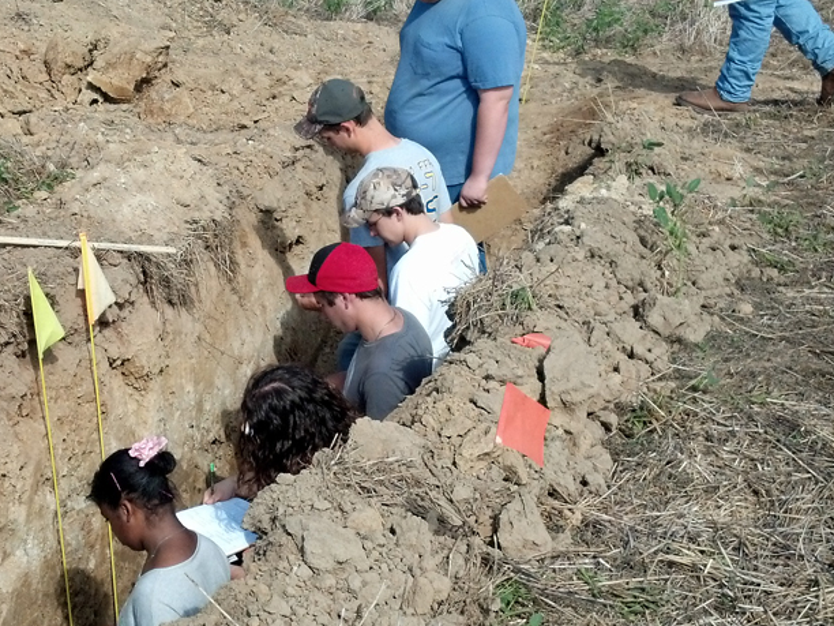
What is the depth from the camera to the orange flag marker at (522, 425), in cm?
405.1
